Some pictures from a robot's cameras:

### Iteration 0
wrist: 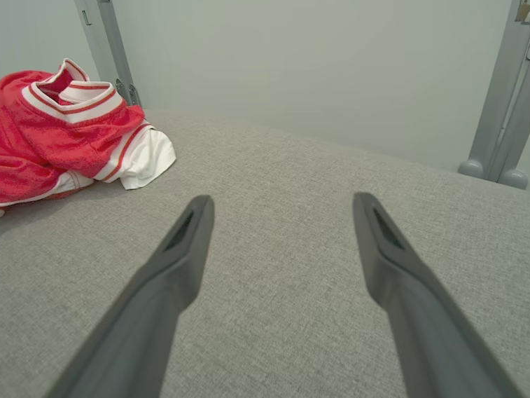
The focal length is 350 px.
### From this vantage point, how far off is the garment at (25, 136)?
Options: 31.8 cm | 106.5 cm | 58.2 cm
31.8 cm

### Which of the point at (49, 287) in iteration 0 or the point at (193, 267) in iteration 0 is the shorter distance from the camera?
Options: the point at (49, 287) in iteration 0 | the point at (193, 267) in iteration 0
the point at (193, 267) in iteration 0


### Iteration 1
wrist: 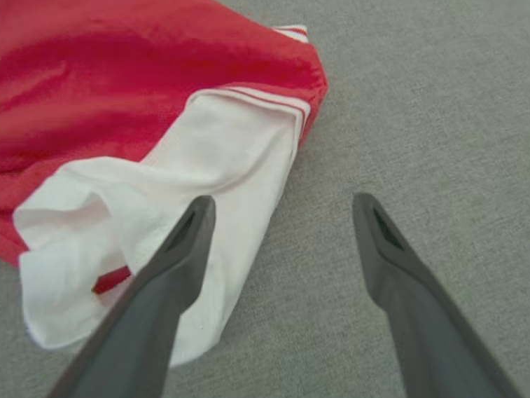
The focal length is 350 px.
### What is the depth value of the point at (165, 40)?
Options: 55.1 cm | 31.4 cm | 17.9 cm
17.9 cm


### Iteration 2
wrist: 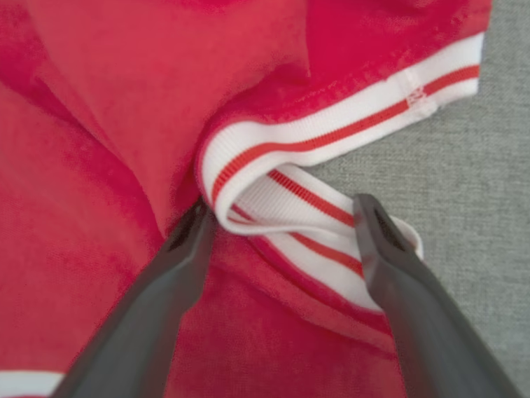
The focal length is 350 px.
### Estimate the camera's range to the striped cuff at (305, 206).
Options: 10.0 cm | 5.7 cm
10.0 cm


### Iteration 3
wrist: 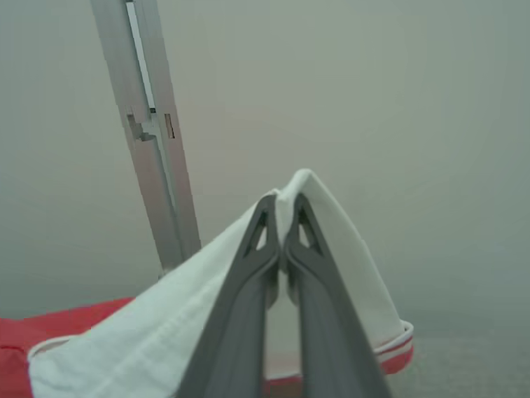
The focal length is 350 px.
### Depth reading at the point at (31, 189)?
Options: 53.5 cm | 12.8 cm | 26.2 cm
53.5 cm

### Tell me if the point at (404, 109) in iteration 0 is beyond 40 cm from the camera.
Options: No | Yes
Yes

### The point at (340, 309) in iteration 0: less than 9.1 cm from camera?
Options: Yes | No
No

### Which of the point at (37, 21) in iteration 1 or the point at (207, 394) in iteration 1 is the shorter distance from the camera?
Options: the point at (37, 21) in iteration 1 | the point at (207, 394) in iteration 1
the point at (207, 394) in iteration 1

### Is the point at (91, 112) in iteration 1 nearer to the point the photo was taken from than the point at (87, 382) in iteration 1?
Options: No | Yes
No

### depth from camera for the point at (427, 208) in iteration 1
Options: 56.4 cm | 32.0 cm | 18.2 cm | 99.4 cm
18.2 cm

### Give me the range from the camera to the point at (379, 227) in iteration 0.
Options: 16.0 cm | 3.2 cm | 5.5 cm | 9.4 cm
9.4 cm

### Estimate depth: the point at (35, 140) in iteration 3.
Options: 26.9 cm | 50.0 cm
50.0 cm

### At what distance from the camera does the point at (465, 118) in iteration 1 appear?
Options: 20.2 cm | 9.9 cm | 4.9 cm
20.2 cm

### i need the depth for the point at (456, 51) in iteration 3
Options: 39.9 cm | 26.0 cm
39.9 cm

